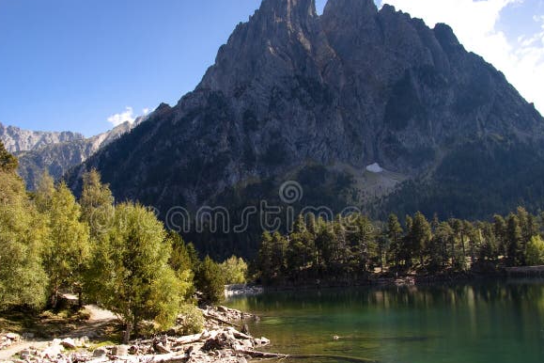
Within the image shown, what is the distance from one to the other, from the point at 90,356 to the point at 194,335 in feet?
43.0

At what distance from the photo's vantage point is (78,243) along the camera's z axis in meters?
51.6

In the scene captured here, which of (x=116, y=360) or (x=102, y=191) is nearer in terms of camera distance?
(x=116, y=360)

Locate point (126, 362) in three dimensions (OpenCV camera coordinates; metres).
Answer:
(-11.76, 14.61, 33.75)

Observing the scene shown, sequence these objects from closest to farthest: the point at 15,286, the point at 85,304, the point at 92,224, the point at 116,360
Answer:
the point at 116,360, the point at 15,286, the point at 85,304, the point at 92,224

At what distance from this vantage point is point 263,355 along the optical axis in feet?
138

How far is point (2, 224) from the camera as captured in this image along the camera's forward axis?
41.1 metres

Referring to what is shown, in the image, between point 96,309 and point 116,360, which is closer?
point 116,360

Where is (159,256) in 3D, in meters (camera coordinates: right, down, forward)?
(-11.78, 7.80, 44.48)

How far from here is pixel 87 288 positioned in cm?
4402

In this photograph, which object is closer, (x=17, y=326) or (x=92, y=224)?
(x=17, y=326)

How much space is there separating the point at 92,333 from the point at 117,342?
153 inches

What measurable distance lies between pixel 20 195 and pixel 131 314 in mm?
29329

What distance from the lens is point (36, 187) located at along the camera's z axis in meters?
76.1

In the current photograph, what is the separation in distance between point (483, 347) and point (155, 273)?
33.2 metres

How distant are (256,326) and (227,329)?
15.9m

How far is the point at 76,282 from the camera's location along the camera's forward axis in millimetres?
58723

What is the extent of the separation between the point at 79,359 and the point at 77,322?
17.4 meters

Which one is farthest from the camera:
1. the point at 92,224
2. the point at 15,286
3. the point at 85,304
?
the point at 92,224

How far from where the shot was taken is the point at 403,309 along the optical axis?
7836 centimetres

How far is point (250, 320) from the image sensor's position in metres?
74.1

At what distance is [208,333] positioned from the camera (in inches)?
1826

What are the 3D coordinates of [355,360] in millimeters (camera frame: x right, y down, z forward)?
(7450, 16131, 39448)
